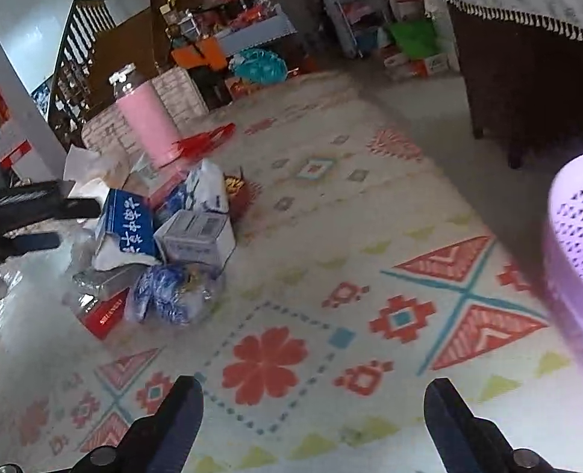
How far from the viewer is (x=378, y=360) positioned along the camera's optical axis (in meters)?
0.181

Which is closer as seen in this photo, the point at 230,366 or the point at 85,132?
the point at 230,366

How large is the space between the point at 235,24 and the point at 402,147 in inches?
117.02

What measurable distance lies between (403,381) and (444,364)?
0.022 m

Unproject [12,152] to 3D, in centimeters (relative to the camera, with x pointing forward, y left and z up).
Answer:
(238.6, 232.3, 78.3)

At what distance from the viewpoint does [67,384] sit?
0.272 metres

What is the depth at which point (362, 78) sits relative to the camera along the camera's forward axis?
3.082 meters

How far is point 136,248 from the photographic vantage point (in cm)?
30.0

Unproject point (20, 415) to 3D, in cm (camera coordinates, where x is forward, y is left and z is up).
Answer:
(26.7, 28.1, -16.8)

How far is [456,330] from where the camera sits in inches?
6.92

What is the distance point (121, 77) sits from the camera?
51.5 centimetres

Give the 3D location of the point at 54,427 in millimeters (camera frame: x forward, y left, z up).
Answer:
(236, 206, -153)

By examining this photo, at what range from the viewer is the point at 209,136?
563 millimetres

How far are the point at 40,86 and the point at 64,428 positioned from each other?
571.3 cm

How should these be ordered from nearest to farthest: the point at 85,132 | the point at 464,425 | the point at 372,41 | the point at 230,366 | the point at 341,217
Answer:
1. the point at 464,425
2. the point at 230,366
3. the point at 341,217
4. the point at 85,132
5. the point at 372,41

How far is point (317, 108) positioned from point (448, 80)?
2446 mm

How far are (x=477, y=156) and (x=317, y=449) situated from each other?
1.737 metres

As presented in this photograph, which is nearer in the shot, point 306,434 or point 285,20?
point 306,434

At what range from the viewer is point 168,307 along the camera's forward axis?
0.259 m

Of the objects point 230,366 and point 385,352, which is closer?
point 385,352

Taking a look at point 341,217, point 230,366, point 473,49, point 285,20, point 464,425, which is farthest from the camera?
point 285,20

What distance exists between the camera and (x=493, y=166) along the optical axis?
57.88 inches

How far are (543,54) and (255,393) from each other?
157.8cm
